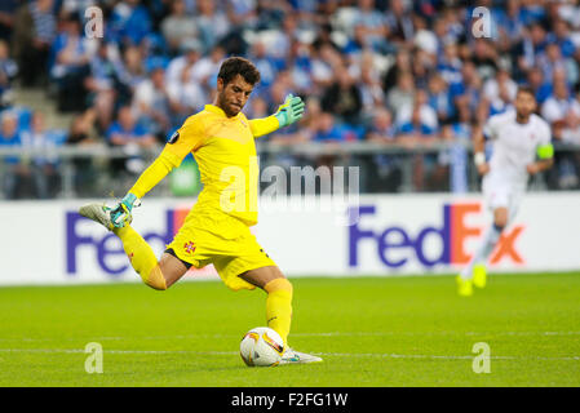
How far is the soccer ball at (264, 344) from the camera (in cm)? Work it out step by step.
Endpoints: (239, 346), (284, 346)
Physical size ≈ 32.0 cm
Apparent size = 284 − 239 = 45 px
Focal length ≈ 1170 px
Distance from the camera = focal length × physical size ÷ apparent size = 1170 × 32.0 ÷ 45 = 832.0 cm
